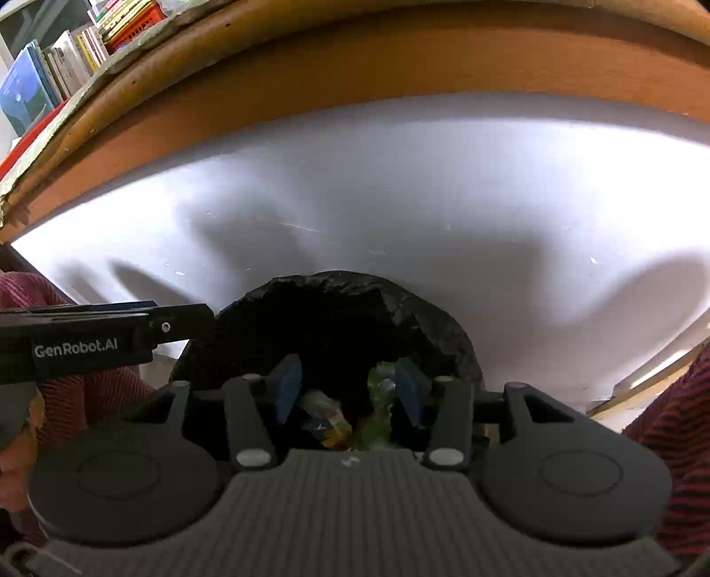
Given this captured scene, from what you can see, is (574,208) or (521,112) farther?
(574,208)

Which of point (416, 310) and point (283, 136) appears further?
point (416, 310)

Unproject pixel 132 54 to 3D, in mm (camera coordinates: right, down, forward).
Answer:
(-106, -111, 106)

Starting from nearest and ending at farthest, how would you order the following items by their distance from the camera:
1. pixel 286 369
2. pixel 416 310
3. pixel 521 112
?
pixel 286 369
pixel 521 112
pixel 416 310

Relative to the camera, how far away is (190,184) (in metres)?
0.235

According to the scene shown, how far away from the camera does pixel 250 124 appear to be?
15.7 cm

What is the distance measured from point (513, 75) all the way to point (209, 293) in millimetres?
393

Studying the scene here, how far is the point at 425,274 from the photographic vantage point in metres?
0.273

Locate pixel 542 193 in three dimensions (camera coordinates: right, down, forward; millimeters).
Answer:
(121, -56, 179)

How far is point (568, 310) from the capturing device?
0.267m

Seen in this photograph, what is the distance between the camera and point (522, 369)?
37.8cm

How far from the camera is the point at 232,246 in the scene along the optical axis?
298 mm

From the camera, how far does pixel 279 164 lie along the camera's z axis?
0.676 ft

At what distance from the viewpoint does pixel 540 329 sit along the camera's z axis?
11.88 inches

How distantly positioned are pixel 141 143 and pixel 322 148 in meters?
0.123

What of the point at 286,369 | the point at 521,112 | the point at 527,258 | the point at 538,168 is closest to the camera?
the point at 286,369

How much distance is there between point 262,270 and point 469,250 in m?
0.196

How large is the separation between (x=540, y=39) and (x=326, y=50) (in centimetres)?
8.6

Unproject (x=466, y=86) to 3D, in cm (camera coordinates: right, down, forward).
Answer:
(4.9, -8.2, 11.6)

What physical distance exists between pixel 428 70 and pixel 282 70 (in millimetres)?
63

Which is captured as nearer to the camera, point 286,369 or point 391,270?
point 286,369

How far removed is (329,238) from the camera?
261 mm

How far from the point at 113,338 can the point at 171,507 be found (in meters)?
0.087
